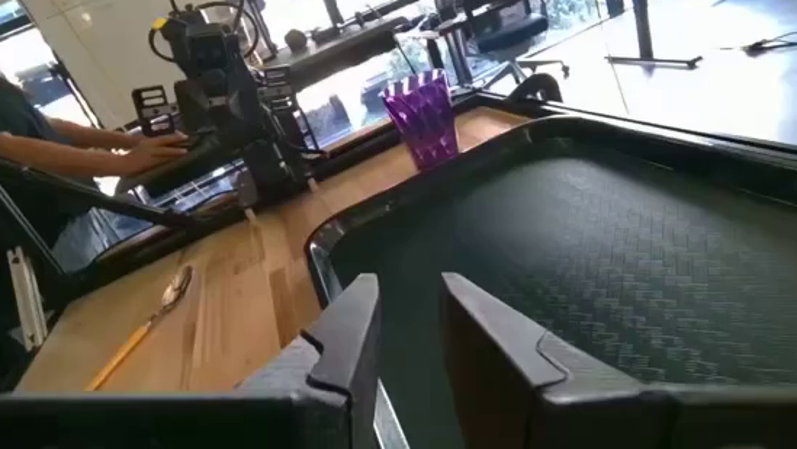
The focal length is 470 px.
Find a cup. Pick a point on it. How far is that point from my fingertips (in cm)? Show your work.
Where the fingertips would meet: at (414, 292), depth ≈ 10.9 cm
Cup: at (415, 96), depth ≈ 58.3 cm
Ahead = object depth - fingertip depth = 58.3 - 10.9 = 47.4 cm
Right of the fingertips ≈ 4.8 cm
Down from the fingertips ≈ -16.2 cm
Distance = √(ahead² + right² + down²) = √(47.4² + 4.8² + (-16.2)²) = 50.3 cm
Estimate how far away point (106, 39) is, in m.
2.714
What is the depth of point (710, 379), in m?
0.247
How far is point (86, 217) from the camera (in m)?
0.793
